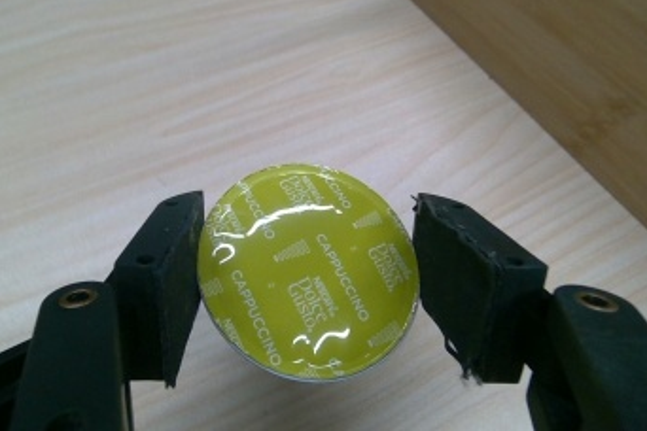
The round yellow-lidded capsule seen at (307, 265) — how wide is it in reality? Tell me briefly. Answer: 1.8 in, roughly.
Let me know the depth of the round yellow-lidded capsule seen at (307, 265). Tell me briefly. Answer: Close to 3.2 in.
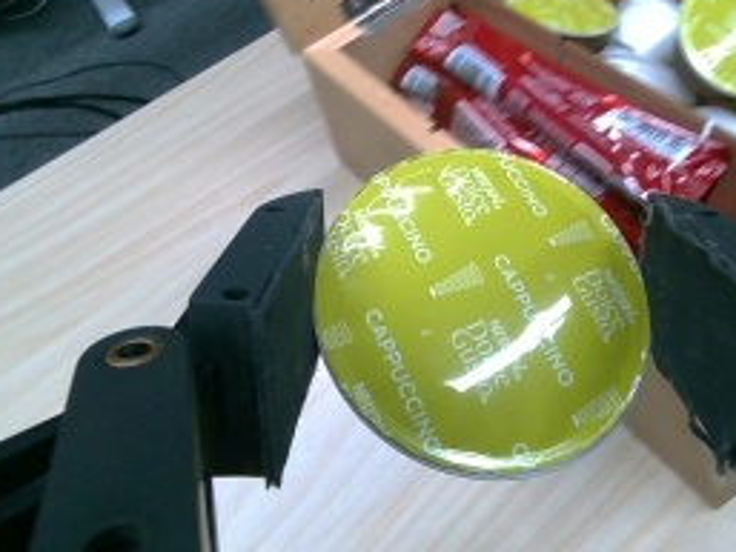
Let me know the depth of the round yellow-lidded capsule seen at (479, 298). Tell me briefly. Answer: Close to 3.2 in.
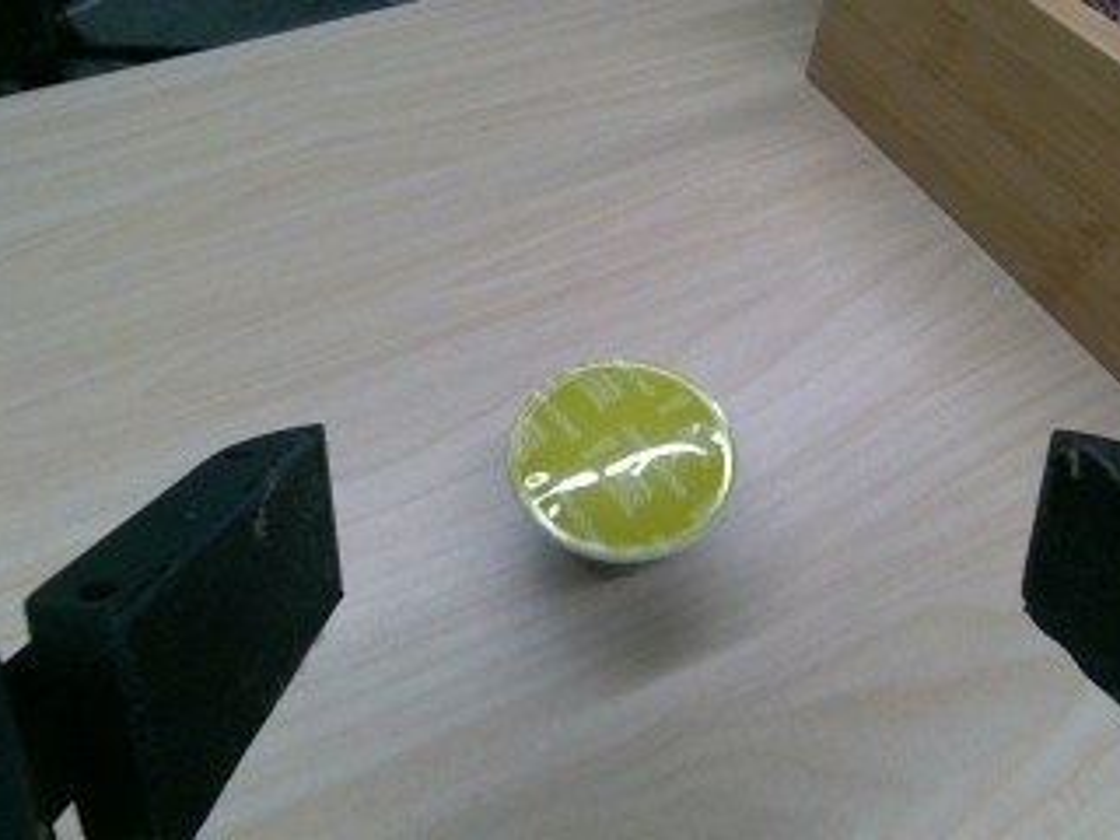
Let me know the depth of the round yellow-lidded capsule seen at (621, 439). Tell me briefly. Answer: Close to 6.5 in.
